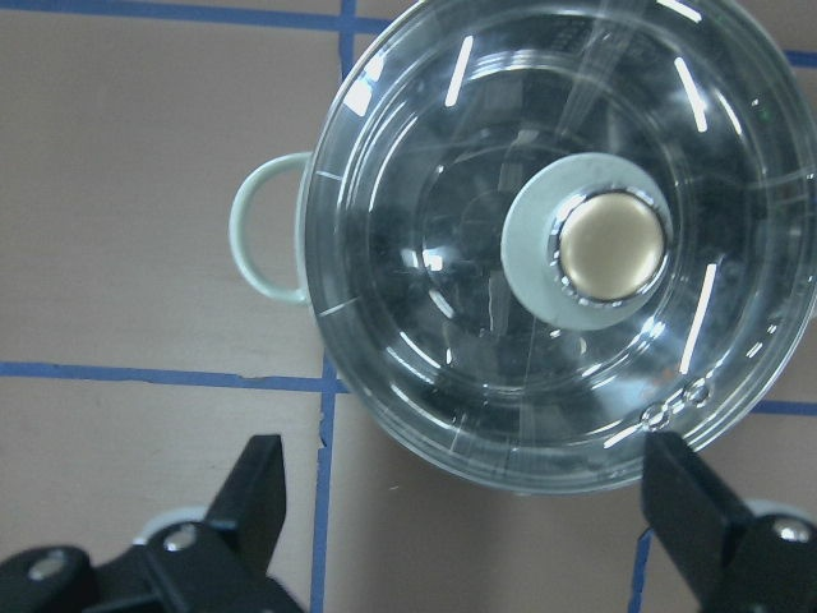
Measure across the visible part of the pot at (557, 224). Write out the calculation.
Physical size ≈ 24.2 cm
Edge pixels: (374, 414), (759, 28)
Size in the image = √((759 − 374)² + (414 − 28)²) = 545 px
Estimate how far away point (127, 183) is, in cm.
39.4
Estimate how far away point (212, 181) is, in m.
0.396
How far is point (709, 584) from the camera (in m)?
0.109
